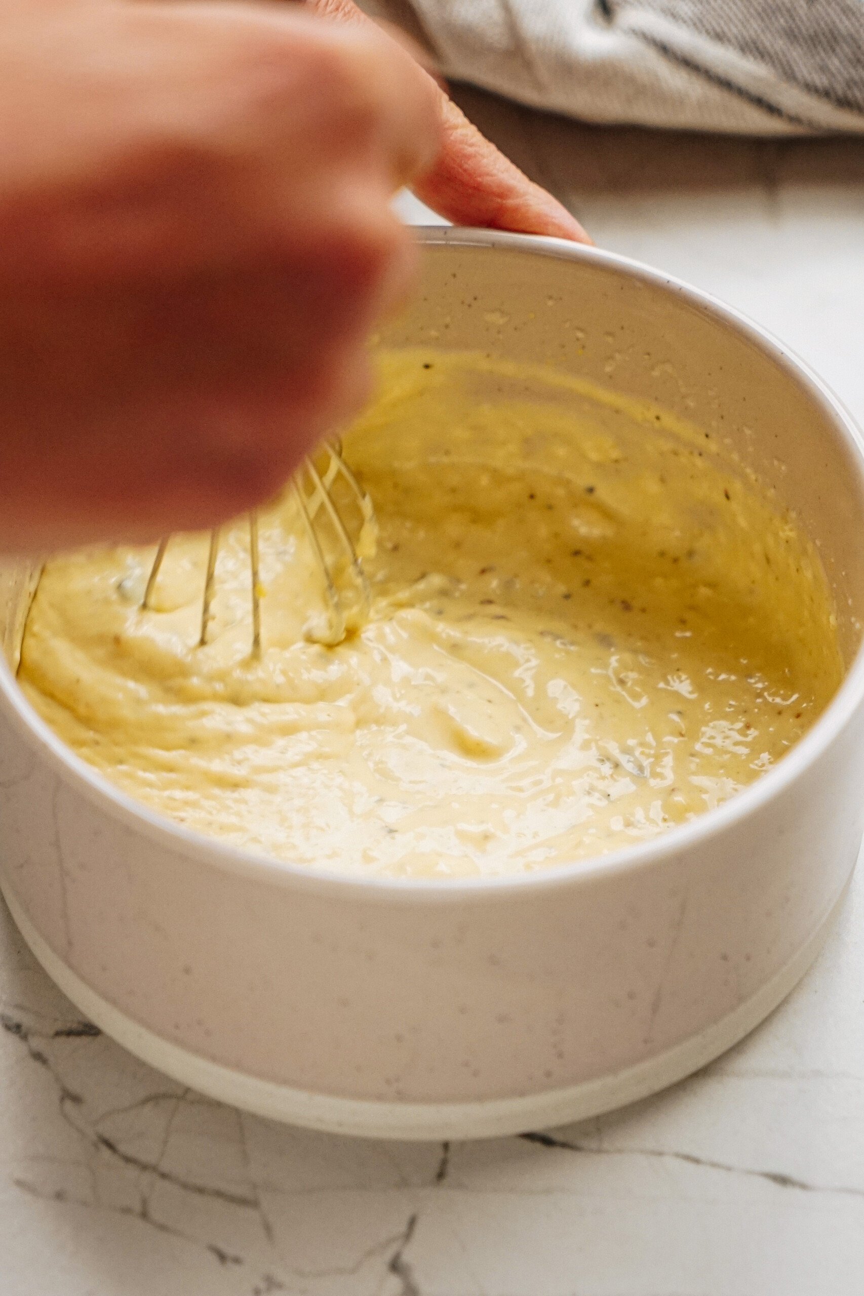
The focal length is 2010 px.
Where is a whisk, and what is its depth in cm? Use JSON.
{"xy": [323, 551], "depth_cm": 45.2}
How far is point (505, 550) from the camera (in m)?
0.455
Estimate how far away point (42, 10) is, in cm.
25.0
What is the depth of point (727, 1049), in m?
0.360
